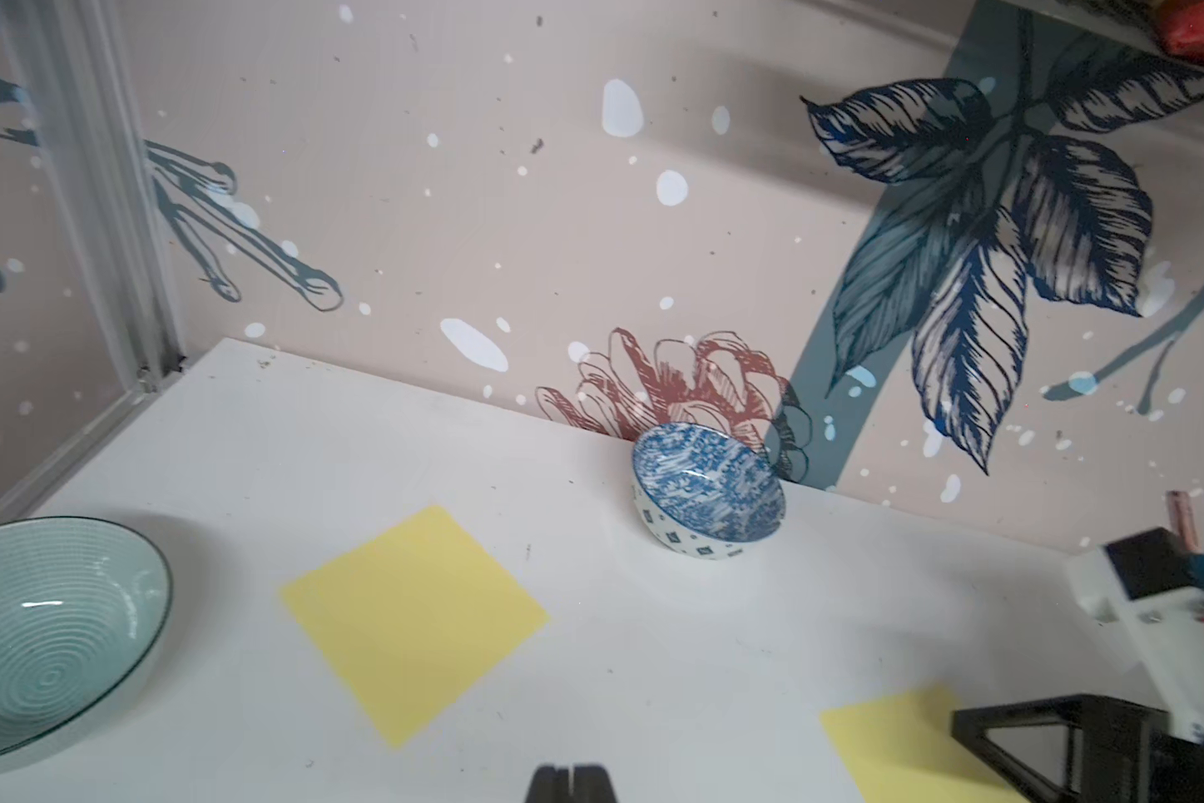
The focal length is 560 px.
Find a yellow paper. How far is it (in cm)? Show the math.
Pixel: (414, 613)
Endpoints: (336, 672), (483, 549)
Span in pixels = √((483 − 336)² + (672 − 549)²) = 192 px
Real span ≈ 11.6 cm
Distance = focal length × real span ÷ span in pixels = 560 × 11.6 ÷ 192 = 33.8 cm
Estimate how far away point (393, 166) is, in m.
0.411
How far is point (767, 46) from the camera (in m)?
0.361
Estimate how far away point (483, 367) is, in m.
0.502
